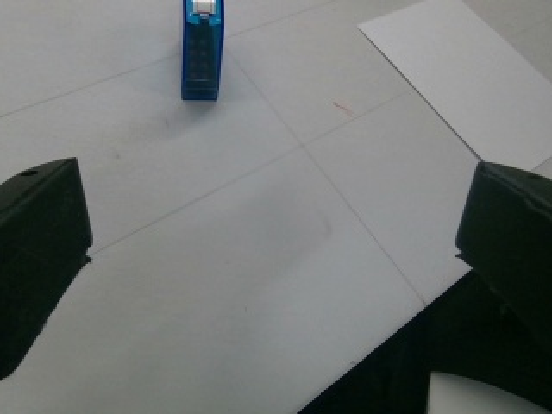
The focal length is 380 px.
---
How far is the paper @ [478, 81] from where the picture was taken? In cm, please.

The z-distance from the camera to the paper @ [478, 81] is 27.3 cm.

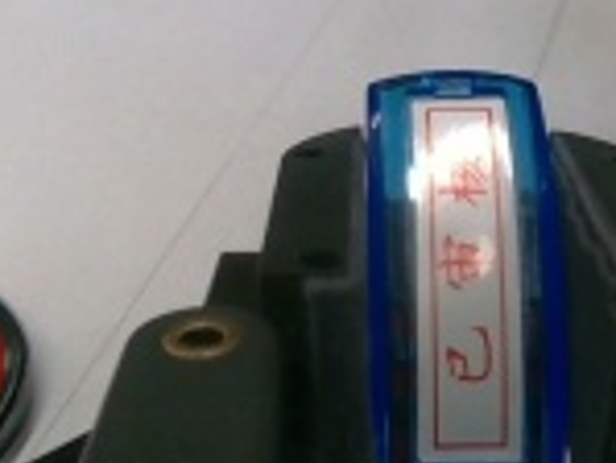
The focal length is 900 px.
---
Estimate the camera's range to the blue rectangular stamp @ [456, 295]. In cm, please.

By my estimate, the blue rectangular stamp @ [456, 295] is 10.1 cm from the camera.

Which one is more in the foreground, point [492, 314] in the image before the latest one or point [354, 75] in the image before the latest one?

Of point [492, 314] in the image before the latest one and point [354, 75] in the image before the latest one, the camera is closer to point [492, 314] in the image before the latest one.

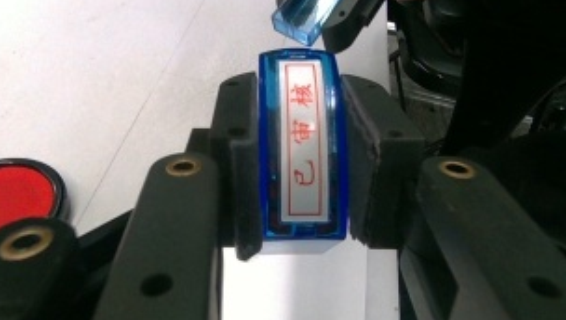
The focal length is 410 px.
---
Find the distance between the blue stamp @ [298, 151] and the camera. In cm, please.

The blue stamp @ [298, 151] has a depth from the camera of 10.2 cm.

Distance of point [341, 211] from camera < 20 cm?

Yes.

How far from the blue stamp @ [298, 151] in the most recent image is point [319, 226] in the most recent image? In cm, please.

The vector from point [319, 226] in the most recent image to the blue stamp @ [298, 151] in the most recent image has a length of 2.0 cm.

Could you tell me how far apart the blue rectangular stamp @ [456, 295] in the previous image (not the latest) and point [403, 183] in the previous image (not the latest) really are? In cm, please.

Taking depth into account, the blue rectangular stamp @ [456, 295] in the previous image (not the latest) and point [403, 183] in the previous image (not the latest) are 1.5 cm apart.

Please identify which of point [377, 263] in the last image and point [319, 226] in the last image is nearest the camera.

Depth-wise, of point [377, 263] in the last image and point [319, 226] in the last image, the nearer is point [319, 226] in the last image.

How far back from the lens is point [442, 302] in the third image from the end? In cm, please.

Point [442, 302] in the third image from the end has a depth from the camera of 19.6 cm.

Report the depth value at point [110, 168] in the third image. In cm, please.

Relative to the camera, point [110, 168] in the third image sits at a depth of 26.8 cm.

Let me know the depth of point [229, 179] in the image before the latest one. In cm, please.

Point [229, 179] in the image before the latest one sits 31.9 cm from the camera.

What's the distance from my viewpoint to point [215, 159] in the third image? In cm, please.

By my estimate, point [215, 159] in the third image is 8.8 cm from the camera.

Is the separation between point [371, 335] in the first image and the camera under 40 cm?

Yes.

